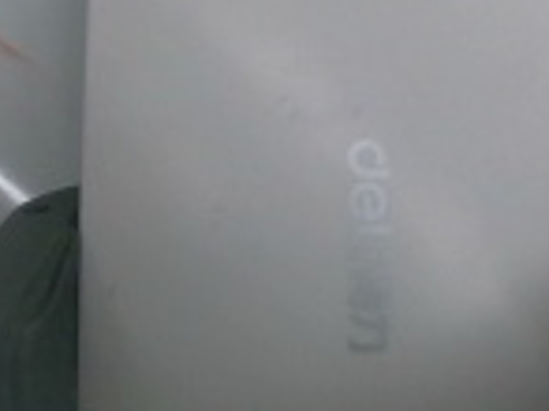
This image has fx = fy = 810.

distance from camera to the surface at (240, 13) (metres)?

0.082 meters.

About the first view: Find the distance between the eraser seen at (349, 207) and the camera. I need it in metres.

0.080 meters.

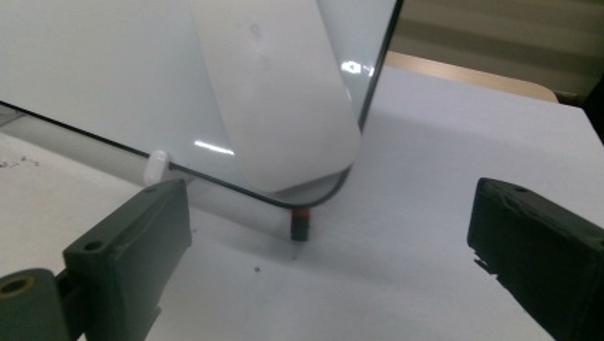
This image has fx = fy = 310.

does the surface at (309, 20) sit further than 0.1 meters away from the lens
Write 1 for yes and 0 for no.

1

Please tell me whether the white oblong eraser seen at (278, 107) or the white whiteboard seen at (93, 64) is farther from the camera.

The white whiteboard.

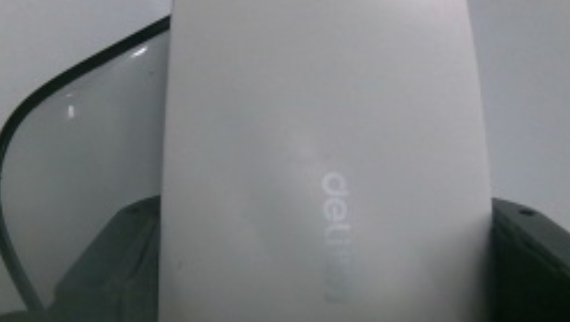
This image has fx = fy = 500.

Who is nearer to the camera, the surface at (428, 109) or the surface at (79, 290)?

The surface at (79, 290).

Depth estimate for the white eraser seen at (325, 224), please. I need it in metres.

0.080 meters.

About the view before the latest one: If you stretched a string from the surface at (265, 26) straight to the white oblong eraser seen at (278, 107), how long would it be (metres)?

0.046 meters.

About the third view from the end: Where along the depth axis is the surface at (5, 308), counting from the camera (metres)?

0.069 meters.

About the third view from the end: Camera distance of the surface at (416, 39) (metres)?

0.083 meters.

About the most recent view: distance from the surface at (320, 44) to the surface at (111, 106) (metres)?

0.056 meters.

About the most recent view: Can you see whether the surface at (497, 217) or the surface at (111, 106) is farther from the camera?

The surface at (111, 106).

